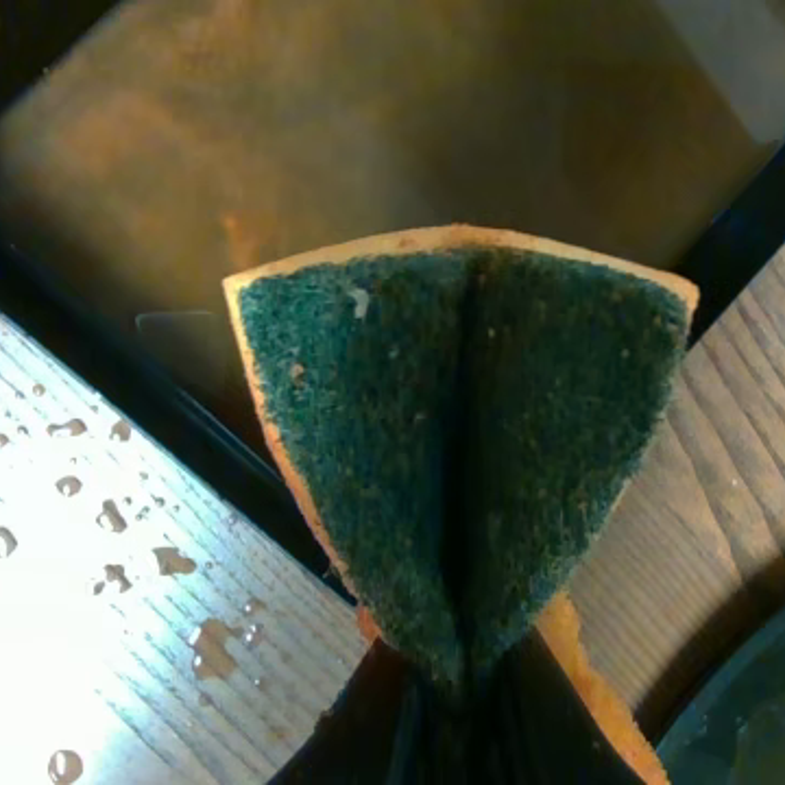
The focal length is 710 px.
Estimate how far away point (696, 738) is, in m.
0.264
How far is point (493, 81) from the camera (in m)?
0.221
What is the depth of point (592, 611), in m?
0.255
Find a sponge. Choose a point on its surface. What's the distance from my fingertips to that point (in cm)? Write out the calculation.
Where the fingertips would meet: pixel (450, 644), depth ≈ 9.5 cm
Sponge: pixel (463, 349), depth ≈ 7.9 cm
Forward = object depth − fingertip depth = 7.9 − 9.5 = -1.6 cm
Right of the fingertips ≈ 0.2 cm
Down from the fingertips ≈ -3.9 cm
Straight-line distance = √(forward² + right² + down²) = √((-1.6)² + 0.2² + (-3.9)²) = 4.2 cm
